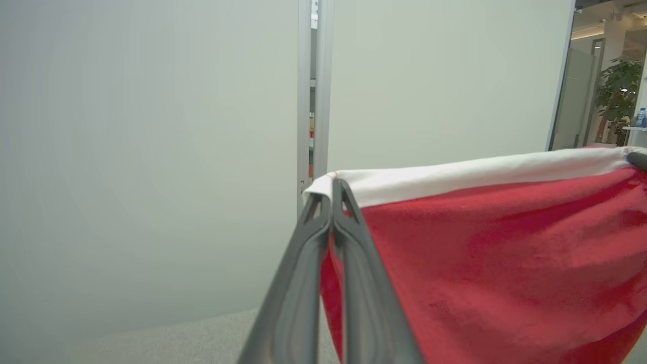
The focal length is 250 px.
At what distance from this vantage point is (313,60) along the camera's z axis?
0.60 metres

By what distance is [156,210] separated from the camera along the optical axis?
538 millimetres

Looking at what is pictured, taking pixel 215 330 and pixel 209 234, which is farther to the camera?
pixel 209 234

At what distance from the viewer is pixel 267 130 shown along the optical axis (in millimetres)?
590

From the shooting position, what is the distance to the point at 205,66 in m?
0.52

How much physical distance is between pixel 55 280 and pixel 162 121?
409 mm

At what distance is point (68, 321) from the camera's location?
20.16 inches

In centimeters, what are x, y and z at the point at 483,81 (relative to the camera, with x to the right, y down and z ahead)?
(51.5, -30.0, 78.0)

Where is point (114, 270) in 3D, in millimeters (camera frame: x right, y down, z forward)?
(-462, 212, 530)

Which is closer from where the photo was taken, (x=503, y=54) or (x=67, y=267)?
(x=67, y=267)

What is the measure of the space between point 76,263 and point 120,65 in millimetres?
424

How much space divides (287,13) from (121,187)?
0.53 meters

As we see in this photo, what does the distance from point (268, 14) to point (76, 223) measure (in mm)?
604

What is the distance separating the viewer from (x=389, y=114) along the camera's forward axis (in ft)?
2.26

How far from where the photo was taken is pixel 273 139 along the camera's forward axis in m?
0.60

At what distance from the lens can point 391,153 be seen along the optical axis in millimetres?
714

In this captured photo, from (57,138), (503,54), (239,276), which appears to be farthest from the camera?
(503,54)
